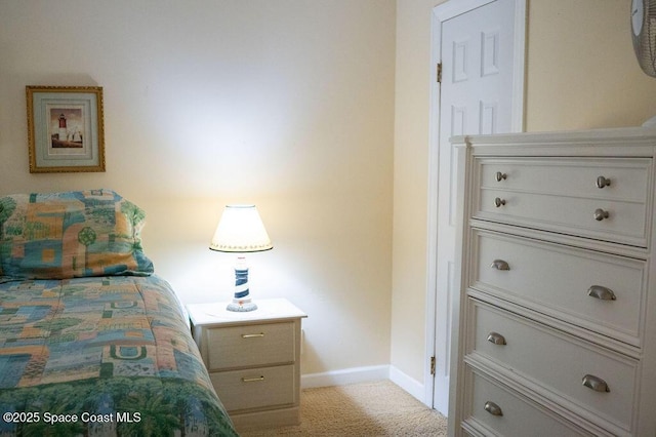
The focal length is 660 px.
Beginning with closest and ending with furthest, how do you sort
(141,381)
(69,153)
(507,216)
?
1. (141,381)
2. (507,216)
3. (69,153)

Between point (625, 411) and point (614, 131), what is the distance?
70cm

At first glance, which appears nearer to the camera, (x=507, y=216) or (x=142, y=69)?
(x=507, y=216)

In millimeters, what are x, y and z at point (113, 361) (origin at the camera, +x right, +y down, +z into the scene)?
(-545, 363, 1686)

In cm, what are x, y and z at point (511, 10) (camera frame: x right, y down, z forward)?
(76, -86, 274)

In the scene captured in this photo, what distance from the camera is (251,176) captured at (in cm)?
348

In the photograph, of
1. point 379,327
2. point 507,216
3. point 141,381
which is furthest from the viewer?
point 379,327

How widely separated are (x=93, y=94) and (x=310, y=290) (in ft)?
4.96

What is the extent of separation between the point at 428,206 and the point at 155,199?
1.39 meters

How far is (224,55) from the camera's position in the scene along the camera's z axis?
338 cm

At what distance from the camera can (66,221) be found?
2.87 meters

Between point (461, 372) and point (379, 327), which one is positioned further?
point (379, 327)

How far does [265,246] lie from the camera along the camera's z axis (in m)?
3.20

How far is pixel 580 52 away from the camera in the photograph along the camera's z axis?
2.39m

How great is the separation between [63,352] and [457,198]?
133cm

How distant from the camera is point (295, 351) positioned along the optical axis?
10.5ft

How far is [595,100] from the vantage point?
2332 millimetres

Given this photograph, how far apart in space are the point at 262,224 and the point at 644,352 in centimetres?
217

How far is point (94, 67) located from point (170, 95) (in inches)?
14.7

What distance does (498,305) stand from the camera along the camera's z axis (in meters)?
2.11

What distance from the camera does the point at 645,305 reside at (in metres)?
1.58

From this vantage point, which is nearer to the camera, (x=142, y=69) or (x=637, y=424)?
(x=637, y=424)

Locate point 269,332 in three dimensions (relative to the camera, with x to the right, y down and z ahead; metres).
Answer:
(-0.28, 0.54, 3.15)
